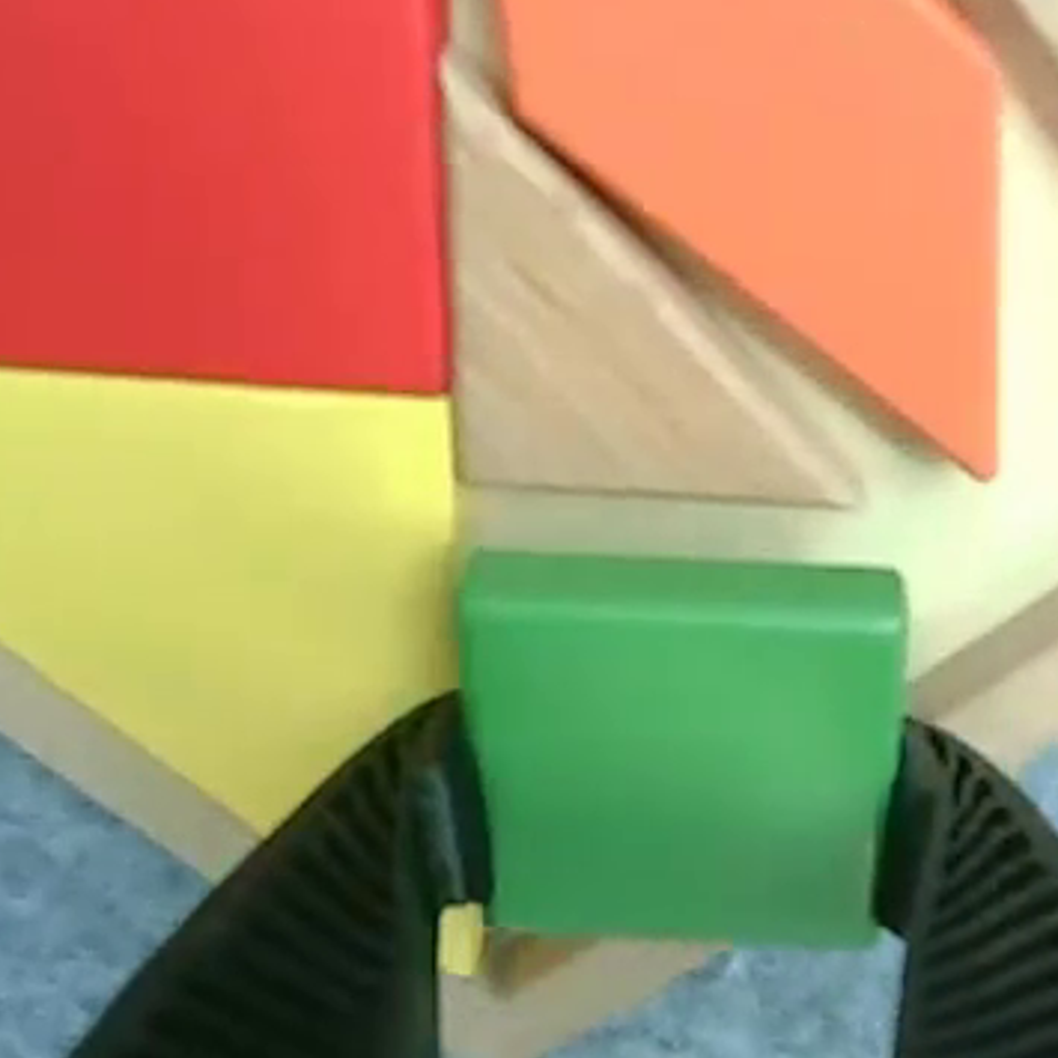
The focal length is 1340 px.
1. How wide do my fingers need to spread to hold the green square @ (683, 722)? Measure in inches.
roughly 1.4 in
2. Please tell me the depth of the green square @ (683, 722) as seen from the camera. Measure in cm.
I'd estimate 10.9 cm.
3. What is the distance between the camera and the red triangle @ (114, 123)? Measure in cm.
Approximately 10.0 cm.
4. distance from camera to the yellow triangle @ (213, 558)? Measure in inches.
Around 4.7 in.
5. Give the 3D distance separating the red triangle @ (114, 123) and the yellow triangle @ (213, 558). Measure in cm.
They're about 3.8 cm apart.
